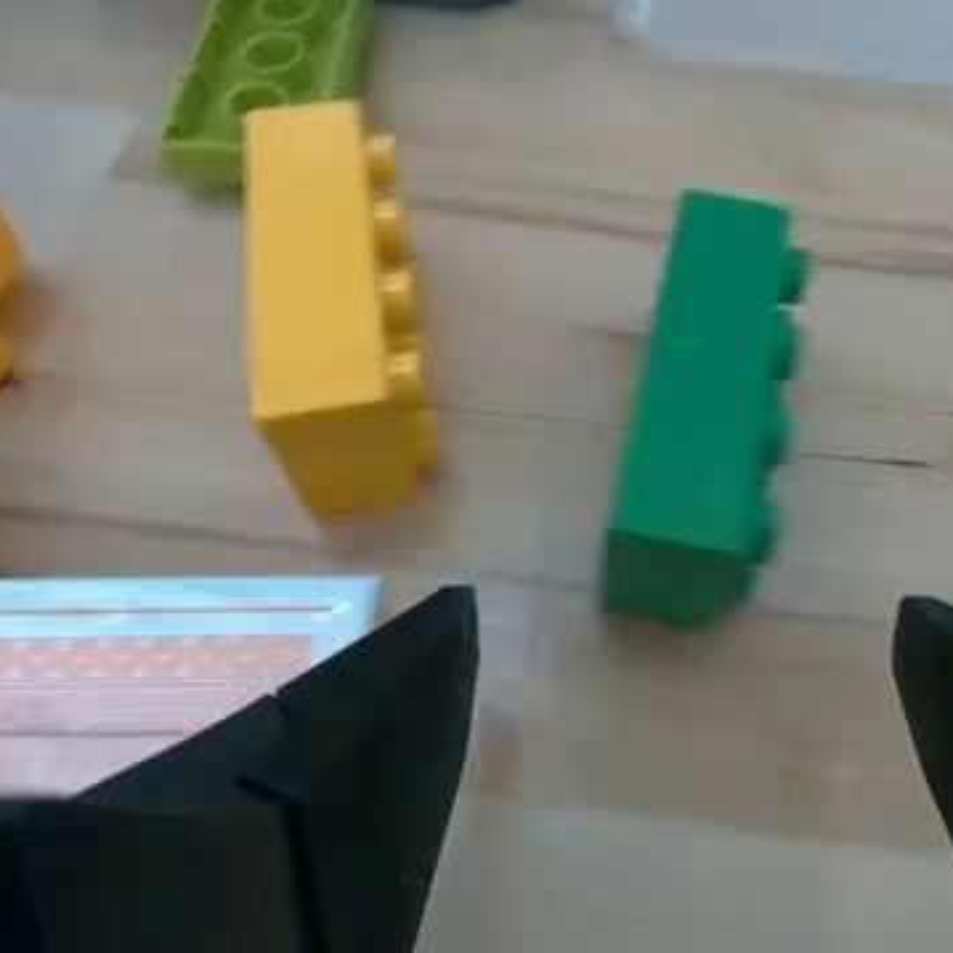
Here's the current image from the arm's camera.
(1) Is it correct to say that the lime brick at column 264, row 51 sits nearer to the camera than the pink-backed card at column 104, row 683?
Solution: No.
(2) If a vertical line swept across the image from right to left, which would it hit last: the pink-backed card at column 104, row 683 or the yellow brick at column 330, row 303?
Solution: The pink-backed card.
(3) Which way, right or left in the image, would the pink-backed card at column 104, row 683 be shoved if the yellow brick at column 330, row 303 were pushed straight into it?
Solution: Left.
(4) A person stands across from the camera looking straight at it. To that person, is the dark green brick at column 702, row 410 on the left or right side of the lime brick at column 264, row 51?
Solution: Left.
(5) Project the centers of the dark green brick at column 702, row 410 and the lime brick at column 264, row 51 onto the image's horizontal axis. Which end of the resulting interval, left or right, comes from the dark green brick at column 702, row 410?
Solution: Right.
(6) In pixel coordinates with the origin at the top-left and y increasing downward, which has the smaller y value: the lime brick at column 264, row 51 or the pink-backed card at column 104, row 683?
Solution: The lime brick.
